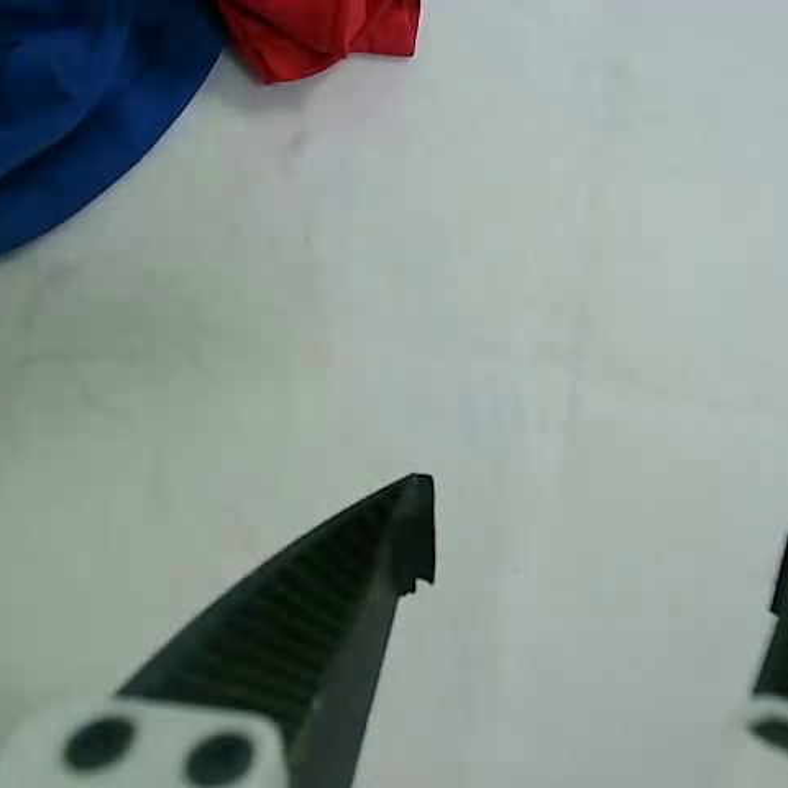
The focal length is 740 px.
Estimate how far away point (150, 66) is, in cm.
28.2
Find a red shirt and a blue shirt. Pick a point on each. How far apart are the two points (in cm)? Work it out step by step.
Red shirt: pixel (319, 35), depth ≈ 27.8 cm
Blue shirt: pixel (50, 84), depth ≈ 26.8 cm
Gap in the image plane ≈ 9.8 cm
Depth gap = 27.8 − 26.8 = 1.0 cm
Total distance = √(gap in the image plane² + depth gap²) = √(9.8² + 1.0²) = 9.9 cm
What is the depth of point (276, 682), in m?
0.09
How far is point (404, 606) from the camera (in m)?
0.28
